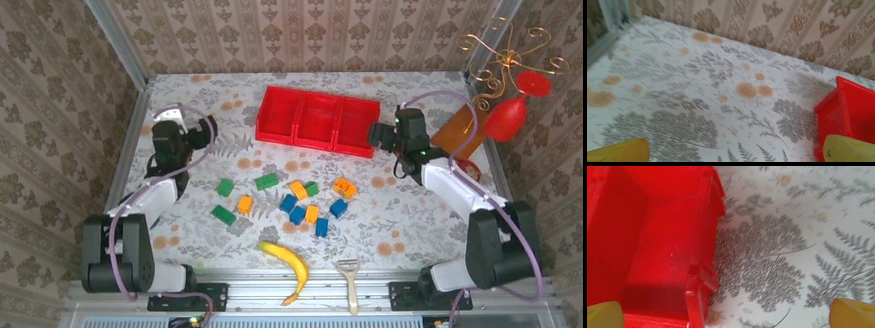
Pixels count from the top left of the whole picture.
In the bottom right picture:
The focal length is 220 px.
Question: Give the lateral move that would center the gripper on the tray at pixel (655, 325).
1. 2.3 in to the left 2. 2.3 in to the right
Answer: 1

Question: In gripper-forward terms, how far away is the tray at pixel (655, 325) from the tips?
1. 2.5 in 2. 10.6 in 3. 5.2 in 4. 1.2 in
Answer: 1

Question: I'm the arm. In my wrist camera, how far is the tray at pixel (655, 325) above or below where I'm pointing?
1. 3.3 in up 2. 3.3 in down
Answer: 2

